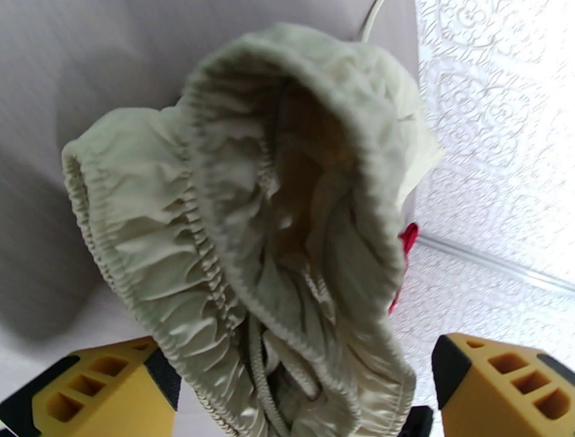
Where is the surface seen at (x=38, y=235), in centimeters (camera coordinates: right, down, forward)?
(-7.6, 0.6, 6.9)

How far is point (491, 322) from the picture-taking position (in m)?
0.71

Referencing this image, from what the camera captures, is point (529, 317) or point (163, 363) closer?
point (163, 363)

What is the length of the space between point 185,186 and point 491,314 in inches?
37.07

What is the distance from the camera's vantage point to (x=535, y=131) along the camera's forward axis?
349mm

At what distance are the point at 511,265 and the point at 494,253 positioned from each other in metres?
0.08

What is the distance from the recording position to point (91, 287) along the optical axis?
9.1 cm

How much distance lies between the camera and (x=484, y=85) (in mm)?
352

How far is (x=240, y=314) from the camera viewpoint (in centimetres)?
8.1

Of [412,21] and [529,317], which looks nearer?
[412,21]

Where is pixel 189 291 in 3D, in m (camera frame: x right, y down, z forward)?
(-0.024, 0.018, 0.072)

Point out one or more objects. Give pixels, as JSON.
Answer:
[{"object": "hanging waistband", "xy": [235, 236]}]

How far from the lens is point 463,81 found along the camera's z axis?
0.37m

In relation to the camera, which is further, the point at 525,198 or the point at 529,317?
the point at 529,317

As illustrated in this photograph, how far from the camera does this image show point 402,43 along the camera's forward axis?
0.965 ft

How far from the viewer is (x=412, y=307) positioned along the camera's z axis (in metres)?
0.81

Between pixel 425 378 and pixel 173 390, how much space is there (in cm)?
85.2

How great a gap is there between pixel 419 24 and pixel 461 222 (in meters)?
0.50
